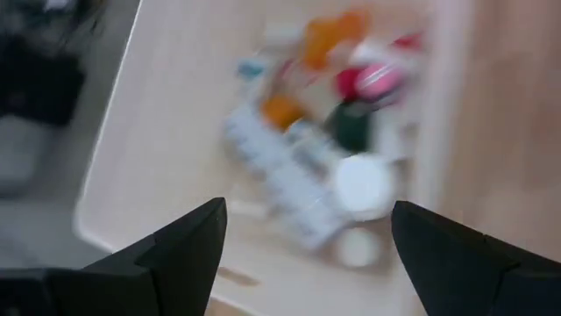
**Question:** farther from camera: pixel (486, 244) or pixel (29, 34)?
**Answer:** Pixel (29, 34)

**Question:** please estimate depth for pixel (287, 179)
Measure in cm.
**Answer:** About 37.5 centimetres

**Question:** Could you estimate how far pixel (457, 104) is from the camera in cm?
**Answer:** About 34.7 centimetres

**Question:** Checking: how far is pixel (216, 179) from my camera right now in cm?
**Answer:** About 39.4 centimetres

